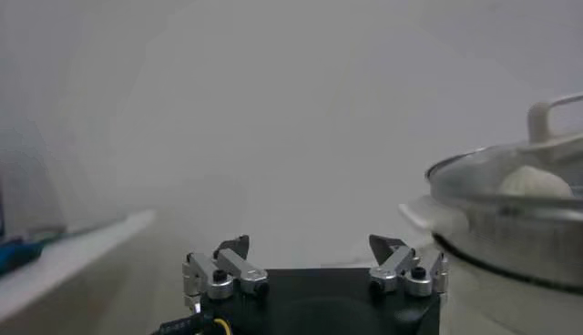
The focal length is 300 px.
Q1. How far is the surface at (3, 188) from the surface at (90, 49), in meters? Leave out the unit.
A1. 0.353

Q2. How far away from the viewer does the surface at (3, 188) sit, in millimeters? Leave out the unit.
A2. 632

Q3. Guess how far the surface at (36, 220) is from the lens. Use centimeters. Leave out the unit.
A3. 64.8

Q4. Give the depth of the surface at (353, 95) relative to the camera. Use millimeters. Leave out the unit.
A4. 603

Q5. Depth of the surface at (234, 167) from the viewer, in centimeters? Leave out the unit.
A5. 62.6

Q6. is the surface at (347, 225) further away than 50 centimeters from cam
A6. Yes

